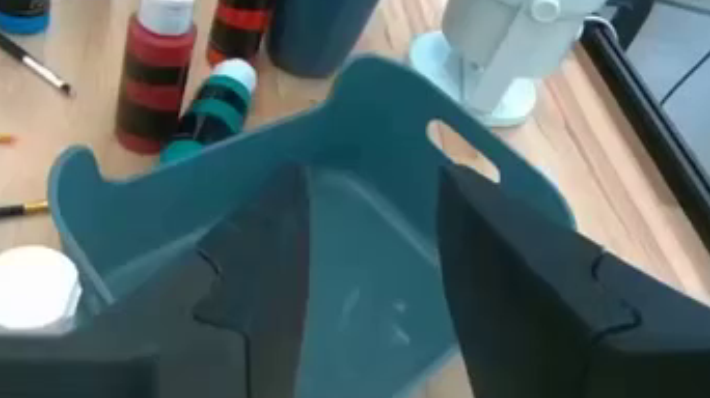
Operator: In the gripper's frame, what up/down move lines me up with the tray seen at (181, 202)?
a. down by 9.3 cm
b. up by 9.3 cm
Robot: a
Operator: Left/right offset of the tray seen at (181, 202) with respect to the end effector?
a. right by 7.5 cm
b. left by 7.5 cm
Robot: b
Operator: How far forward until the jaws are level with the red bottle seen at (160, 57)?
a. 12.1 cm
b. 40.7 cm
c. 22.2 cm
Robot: c
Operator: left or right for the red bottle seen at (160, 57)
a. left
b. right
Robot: a
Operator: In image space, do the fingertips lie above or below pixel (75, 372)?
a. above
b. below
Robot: a
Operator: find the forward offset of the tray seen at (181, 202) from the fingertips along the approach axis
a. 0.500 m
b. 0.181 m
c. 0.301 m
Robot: b
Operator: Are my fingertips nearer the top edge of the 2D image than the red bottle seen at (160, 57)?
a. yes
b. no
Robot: b
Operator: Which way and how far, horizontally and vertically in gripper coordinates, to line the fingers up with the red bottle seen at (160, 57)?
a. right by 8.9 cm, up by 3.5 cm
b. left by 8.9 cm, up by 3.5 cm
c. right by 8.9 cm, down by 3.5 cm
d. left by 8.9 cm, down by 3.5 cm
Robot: d
